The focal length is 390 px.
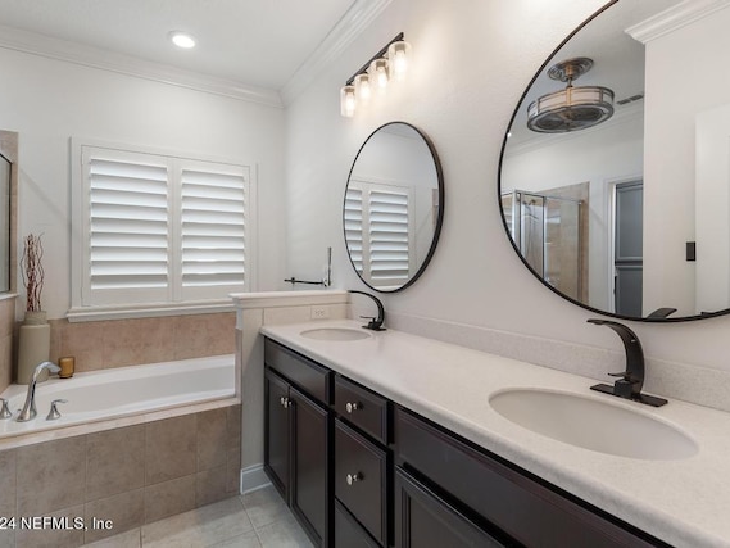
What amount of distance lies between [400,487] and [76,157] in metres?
3.02

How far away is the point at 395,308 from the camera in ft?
6.77

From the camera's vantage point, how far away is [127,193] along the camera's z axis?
2.87m

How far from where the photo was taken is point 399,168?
2.04 m

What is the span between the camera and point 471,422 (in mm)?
851

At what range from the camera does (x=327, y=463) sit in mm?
1501

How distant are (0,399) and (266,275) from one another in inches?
71.9

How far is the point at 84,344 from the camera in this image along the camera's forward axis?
2.77m

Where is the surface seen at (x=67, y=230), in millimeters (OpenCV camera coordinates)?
(-2050, -300, 2721)

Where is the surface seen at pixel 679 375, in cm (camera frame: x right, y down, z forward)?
(83, 27, 99)

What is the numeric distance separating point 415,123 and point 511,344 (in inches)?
46.4

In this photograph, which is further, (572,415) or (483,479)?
(572,415)

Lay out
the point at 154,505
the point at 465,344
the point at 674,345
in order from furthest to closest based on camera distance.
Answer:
1. the point at 154,505
2. the point at 465,344
3. the point at 674,345

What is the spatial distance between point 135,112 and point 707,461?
3.60 metres

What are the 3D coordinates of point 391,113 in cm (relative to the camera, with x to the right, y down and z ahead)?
(15, -88, 212)

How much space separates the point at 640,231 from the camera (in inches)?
41.8

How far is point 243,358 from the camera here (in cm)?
218

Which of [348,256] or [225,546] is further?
[348,256]

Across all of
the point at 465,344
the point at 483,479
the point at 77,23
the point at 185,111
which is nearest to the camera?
the point at 483,479

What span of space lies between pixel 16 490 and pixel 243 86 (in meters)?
3.00

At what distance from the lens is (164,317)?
300cm

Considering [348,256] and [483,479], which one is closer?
[483,479]

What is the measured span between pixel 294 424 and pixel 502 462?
122 cm
